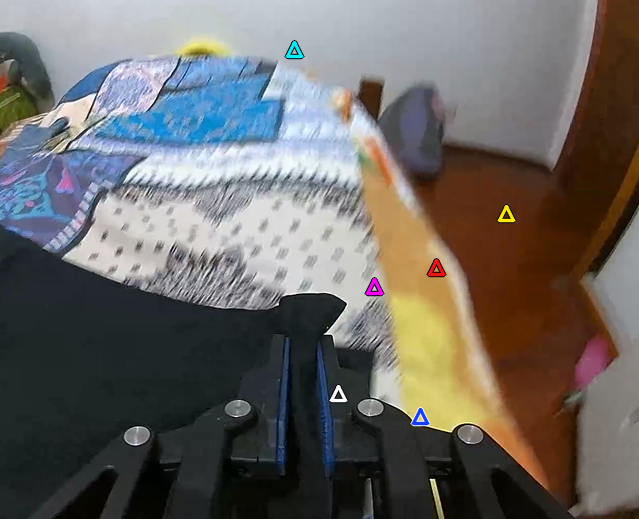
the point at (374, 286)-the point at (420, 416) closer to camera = point at (420, 416)
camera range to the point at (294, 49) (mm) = 1234
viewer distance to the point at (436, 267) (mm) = 267
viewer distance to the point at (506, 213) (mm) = 1311
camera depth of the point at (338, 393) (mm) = 87
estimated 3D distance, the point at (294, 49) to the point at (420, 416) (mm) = 1499
